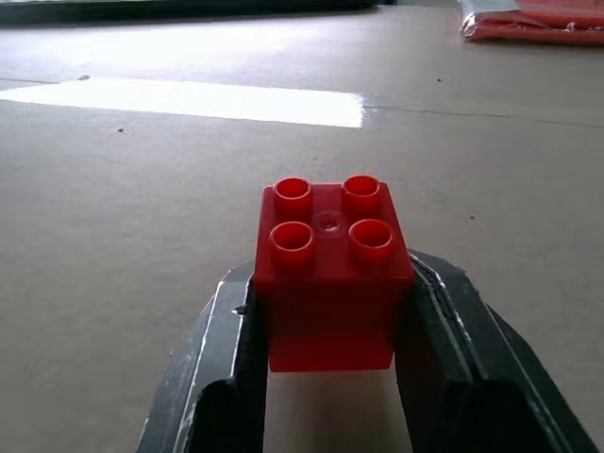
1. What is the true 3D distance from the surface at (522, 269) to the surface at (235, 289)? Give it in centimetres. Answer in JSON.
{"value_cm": 10}
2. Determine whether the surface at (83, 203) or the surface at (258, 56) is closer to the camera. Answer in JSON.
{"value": "surface at (83, 203)"}
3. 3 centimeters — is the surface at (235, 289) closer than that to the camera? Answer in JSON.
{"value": false}
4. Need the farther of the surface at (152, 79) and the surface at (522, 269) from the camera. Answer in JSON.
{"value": "surface at (152, 79)"}
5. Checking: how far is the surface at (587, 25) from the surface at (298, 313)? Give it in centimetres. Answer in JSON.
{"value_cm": 40}
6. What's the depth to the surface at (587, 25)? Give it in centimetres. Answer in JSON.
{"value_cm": 32}
